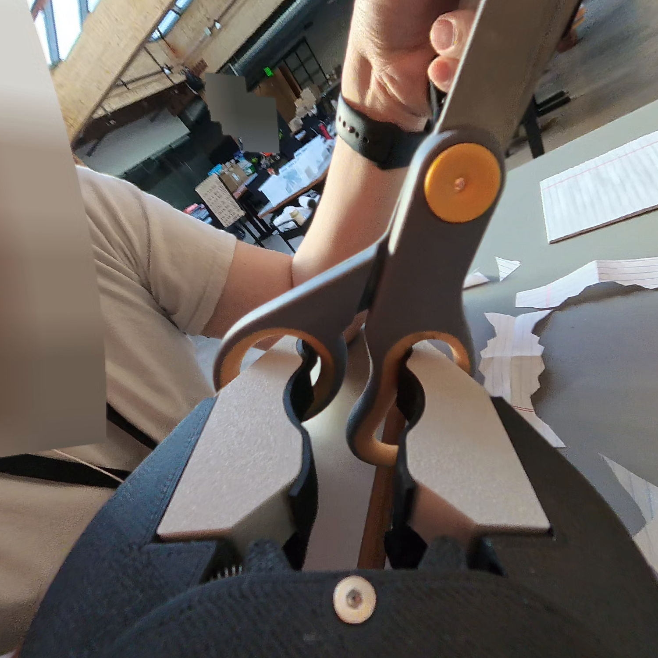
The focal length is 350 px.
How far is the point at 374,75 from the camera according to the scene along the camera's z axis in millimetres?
215

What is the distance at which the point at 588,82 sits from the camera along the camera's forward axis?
3022mm

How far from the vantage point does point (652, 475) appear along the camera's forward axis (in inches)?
6.15

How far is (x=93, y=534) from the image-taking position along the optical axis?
0.210 feet

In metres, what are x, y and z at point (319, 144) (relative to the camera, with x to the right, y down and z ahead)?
(-0.058, -1.696, 3.472)

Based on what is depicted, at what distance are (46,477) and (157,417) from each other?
9.1cm

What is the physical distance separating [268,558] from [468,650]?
3.2 centimetres

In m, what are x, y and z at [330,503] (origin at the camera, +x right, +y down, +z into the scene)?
(0.003, 0.137, 0.265)

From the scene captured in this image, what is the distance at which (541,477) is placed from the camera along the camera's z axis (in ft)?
0.22

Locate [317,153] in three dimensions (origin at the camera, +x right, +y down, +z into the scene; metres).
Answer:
(-0.073, -1.569, 3.362)

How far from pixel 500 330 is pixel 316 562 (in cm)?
22.1

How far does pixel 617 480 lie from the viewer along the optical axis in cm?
16.3

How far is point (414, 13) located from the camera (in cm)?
18.0

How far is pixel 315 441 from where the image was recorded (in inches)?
12.85

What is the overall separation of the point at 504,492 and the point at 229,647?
0.05m

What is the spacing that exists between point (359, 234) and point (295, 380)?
0.20 meters

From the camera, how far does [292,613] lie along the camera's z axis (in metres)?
0.05

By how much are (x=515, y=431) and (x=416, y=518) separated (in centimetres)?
3.1
